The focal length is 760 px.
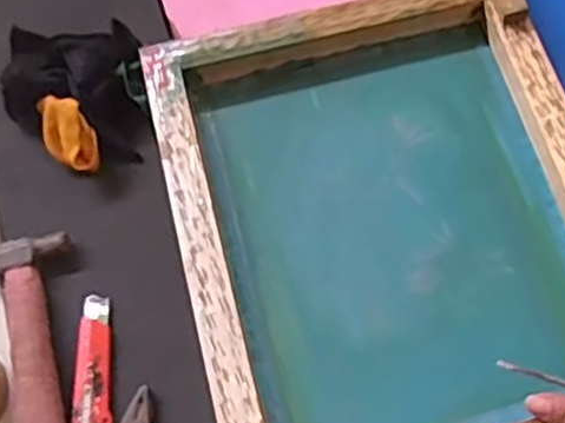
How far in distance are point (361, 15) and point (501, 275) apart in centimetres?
28.7

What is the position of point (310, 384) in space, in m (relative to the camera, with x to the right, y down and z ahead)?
(0.024, 0.147, 0.642)

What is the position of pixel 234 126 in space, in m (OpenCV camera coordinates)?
(-0.046, -0.082, 0.759)

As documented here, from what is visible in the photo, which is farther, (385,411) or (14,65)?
(14,65)

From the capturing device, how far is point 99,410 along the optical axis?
0.659 m

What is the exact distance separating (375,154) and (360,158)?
0.59 inches

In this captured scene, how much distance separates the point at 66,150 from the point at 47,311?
0.156 metres

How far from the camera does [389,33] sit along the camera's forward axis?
755 mm

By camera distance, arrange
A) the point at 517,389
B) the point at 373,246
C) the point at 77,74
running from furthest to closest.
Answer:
the point at 77,74, the point at 373,246, the point at 517,389

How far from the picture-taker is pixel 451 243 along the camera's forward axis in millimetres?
677

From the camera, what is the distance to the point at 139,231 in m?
0.737

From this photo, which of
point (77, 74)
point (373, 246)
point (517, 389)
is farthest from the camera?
point (77, 74)

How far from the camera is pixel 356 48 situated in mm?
763

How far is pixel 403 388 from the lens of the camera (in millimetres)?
636

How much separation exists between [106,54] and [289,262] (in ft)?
0.901

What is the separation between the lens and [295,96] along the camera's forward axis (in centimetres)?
76.7

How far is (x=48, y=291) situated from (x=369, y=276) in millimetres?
287

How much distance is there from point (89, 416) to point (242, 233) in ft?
0.671

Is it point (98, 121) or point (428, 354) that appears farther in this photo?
point (98, 121)

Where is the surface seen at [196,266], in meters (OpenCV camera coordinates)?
(-0.073, 0.048, 0.663)

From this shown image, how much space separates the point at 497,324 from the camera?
646 millimetres

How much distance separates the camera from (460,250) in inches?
26.52

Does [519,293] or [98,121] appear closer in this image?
[519,293]
